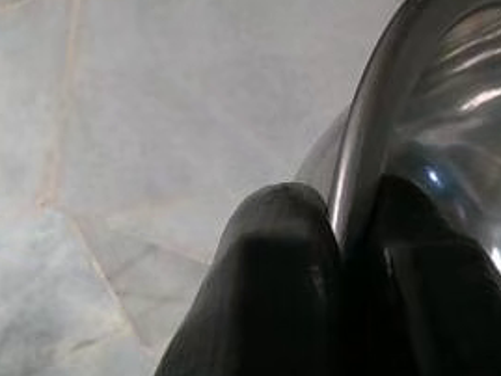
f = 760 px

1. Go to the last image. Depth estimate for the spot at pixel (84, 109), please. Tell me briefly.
Approximately 68.8 cm.
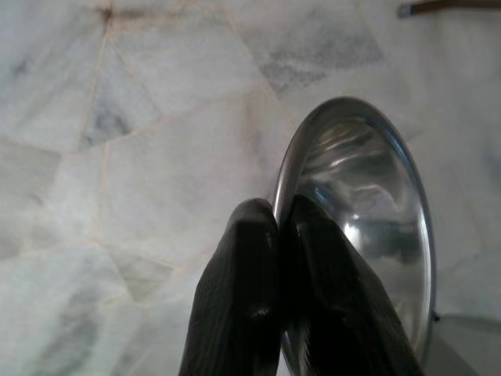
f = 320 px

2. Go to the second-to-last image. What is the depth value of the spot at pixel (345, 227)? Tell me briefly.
The depth is 8.4 cm.
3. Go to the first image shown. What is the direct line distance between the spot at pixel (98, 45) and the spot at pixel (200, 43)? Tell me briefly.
About 9.3 cm.
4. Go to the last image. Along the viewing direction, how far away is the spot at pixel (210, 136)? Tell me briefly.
It's roughly 67.3 cm from the lens.
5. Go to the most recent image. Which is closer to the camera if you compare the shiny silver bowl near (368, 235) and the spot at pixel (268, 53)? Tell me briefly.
The shiny silver bowl near (368, 235), by the look of it.
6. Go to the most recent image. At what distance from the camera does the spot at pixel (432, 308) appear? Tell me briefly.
It's about 16.1 cm away.
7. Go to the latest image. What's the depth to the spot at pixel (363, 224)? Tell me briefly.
It's 16.8 cm away.
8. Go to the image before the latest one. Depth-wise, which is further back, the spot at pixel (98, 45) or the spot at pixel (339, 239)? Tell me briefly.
It's the spot at pixel (98, 45).
